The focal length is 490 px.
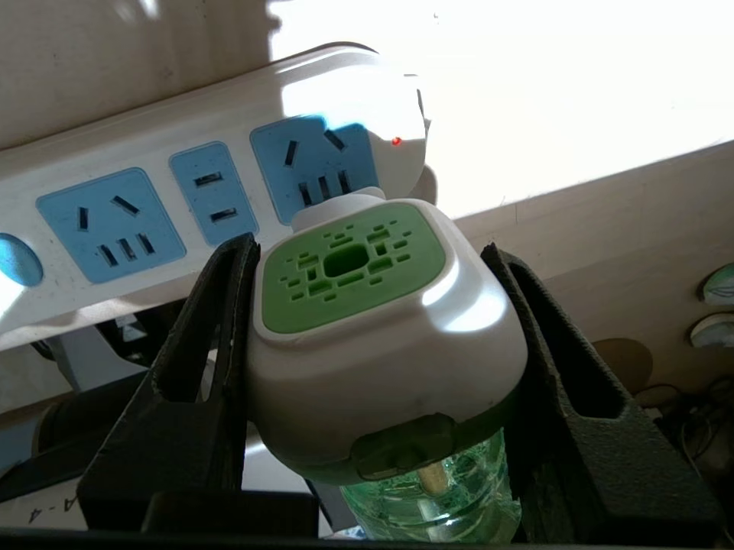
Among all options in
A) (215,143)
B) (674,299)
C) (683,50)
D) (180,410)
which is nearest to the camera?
(180,410)

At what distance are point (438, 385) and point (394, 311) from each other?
0.045ft

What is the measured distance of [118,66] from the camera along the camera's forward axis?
14.9cm

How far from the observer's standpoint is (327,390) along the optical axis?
0.079 meters

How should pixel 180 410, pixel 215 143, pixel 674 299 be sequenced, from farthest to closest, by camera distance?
pixel 674 299 > pixel 215 143 > pixel 180 410

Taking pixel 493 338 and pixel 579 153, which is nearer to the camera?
pixel 493 338

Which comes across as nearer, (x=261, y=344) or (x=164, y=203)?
(x=261, y=344)

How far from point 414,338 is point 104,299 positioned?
0.135 m

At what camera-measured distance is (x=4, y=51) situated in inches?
5.46

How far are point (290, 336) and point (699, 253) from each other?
149.2 cm

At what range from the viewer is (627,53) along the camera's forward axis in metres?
0.181

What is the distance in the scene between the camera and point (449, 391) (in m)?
0.079

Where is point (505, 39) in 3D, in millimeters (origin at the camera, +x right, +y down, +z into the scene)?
(46, -80, 170)

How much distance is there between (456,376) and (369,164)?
104 mm

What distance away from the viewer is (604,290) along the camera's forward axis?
1330 mm

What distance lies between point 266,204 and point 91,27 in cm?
7.3

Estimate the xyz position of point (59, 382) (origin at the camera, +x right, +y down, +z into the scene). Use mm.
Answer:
(-745, 261, 1136)

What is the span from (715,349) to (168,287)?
5.863 ft

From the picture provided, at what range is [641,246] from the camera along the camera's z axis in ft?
4.130

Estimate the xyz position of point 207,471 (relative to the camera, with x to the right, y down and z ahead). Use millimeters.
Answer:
(-21, 26, 64)

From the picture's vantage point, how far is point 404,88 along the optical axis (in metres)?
0.158

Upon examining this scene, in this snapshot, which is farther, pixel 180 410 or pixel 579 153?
pixel 579 153

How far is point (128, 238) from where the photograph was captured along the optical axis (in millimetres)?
158
